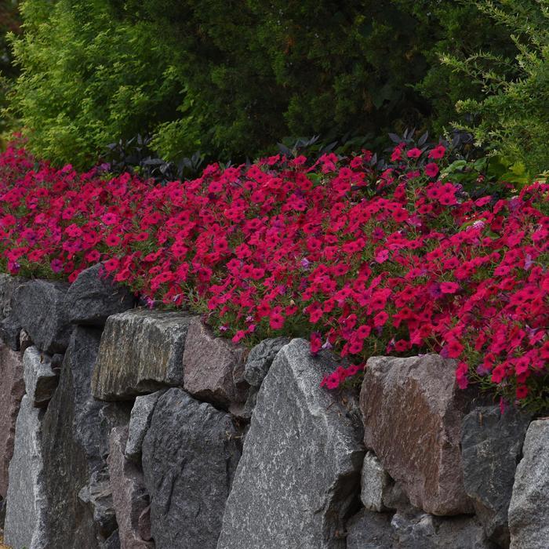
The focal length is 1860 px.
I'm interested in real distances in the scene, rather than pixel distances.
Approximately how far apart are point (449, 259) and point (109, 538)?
9.38 feet

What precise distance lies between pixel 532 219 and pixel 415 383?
1.37 meters

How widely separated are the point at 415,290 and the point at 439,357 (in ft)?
1.71

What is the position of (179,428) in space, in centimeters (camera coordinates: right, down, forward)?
(-32, 53, 636)

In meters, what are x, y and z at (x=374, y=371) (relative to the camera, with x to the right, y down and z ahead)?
(0.26, 0.25, 4.84)

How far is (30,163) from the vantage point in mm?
14102

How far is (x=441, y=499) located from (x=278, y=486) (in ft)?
3.87

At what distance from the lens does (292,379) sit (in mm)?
5316

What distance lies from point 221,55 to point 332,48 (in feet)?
5.26

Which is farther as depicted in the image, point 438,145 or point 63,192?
point 63,192

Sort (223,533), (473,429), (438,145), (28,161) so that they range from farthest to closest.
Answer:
(28,161)
(438,145)
(223,533)
(473,429)

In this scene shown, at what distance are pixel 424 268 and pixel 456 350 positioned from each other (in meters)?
0.85

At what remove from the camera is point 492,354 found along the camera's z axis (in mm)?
4156

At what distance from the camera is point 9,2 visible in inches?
993

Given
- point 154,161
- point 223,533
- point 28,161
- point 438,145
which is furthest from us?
point 28,161

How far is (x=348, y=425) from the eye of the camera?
5.04 m

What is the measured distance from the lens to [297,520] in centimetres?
520

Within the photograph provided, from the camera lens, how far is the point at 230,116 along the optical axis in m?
10.9

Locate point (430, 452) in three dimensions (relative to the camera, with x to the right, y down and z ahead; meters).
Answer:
(0.37, 0.42, 4.39)

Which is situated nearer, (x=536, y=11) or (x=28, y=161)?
(x=536, y=11)

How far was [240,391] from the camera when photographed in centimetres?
603

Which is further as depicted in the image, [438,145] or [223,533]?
[438,145]

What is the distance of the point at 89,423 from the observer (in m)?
7.77
